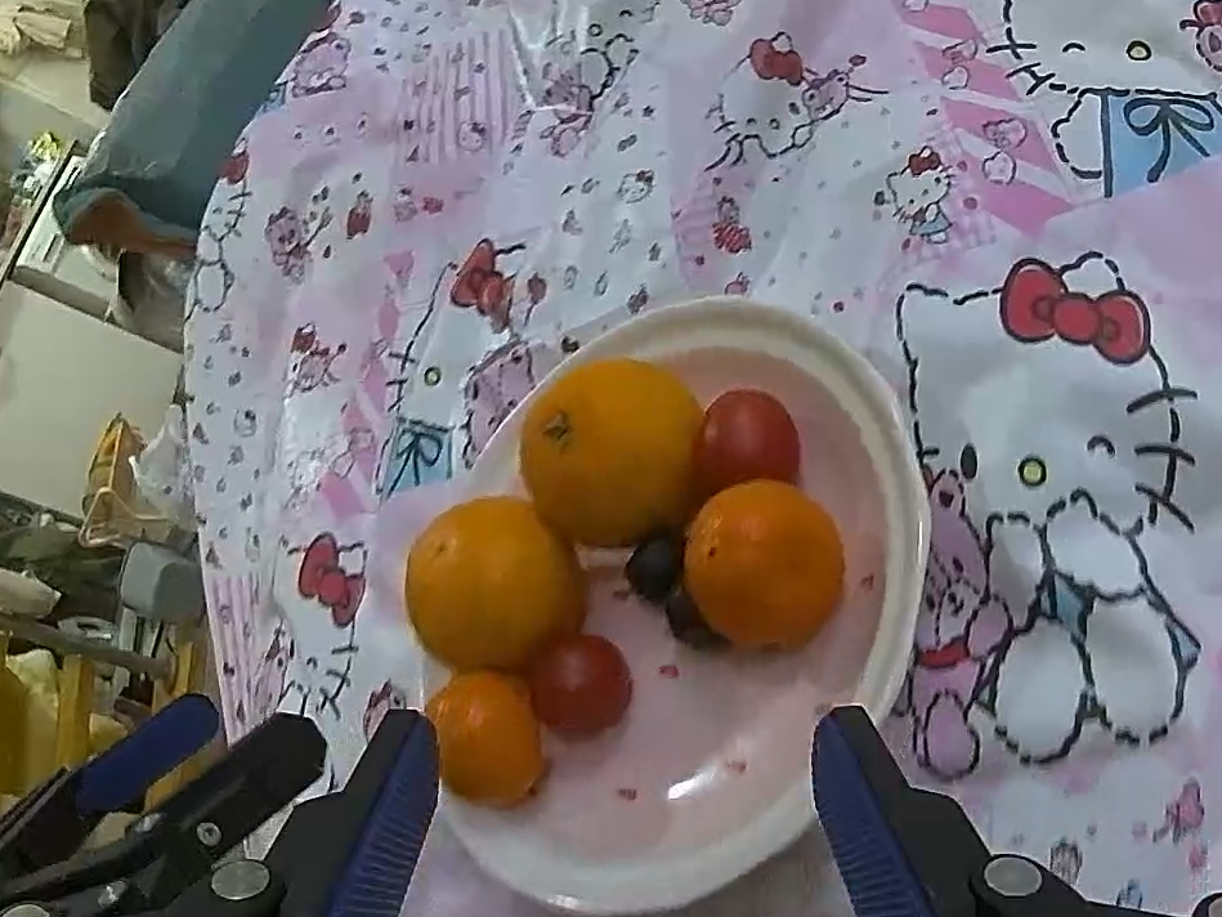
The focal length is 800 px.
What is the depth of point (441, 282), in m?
0.403
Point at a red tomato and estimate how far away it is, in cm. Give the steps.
Location: (578, 680)
Edge pixels: (570, 635), (590, 735)
Size in the image = √((590 − 570)² + (735 − 635)²) = 102 px
Physical size ≈ 3.3 cm
Distance from the camera = focal length × physical size / size in the image = 800 × 3.3 / 102 = 25.9 cm
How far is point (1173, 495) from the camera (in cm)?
15.3
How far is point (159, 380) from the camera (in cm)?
234.6
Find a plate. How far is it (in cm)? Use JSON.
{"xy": [665, 808], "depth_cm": 22.6}
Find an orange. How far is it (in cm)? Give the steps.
Location: (765, 564)
Edge pixels: (764, 481), (764, 647)
Size in the image = 647 − 481 = 166 px
Physical size ≈ 4.4 cm
Distance from the camera = focal length × physical size / size in the image = 800 × 4.4 / 166 = 21.2 cm
